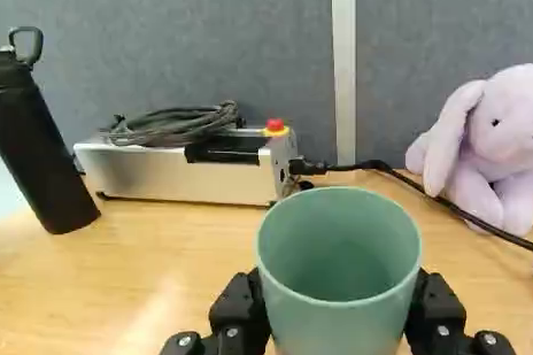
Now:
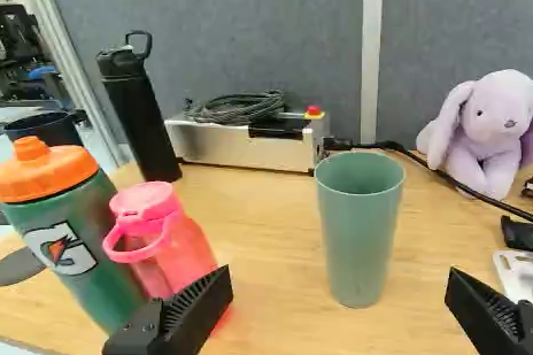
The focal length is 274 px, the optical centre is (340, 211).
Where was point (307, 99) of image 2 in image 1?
[267, 111]
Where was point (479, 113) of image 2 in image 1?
[495, 122]
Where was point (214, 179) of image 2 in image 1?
[143, 220]
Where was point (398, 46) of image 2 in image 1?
[377, 44]
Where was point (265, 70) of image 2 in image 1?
[215, 77]
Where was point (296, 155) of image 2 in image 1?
[253, 184]
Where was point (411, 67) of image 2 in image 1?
[395, 69]
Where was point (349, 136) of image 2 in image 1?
[323, 156]
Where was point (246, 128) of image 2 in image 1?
[182, 150]
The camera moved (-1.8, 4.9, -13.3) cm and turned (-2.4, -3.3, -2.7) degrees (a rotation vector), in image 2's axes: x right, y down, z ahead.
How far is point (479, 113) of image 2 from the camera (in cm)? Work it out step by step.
In image 1: (495, 122)
Lens distortion: small
With the camera's turn undone = (495, 122) rotated by (2.4, 3.3, 2.7) degrees = (524, 114)
Parallax in x = 524 − 479 = 45 px
Pixels from centre = 524 − 340 = 184 px
Depth = (focal length × move right − pixels from centre × move ahead) ÷ parallax = (274 × (-1.8) − 184 × (-13.3)) ÷ 45 = (-493.2 − (-2447.2)) ÷ 45 = 1954 ÷ 45 = 43.4 cm
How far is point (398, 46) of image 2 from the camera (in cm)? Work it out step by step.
In image 1: (377, 44)
Lens distortion: small
With the camera's turn undone = (377, 44) rotated by (2.4, 3.3, 2.7) degrees = (403, 28)
Parallax in y = 28 − 46 = -18 px
Pixels from centre = 28 − 211 = -183 px
Depth = (focal length × move down − pixels from centre × move ahead) ÷ parallax = (274 × 4.9 − (-183) × (-13.3)) ÷ (-18) = (1342.6 − 2433.9) ÷ (-18) = -1091.3 ÷ (-18) = 60.6 cm
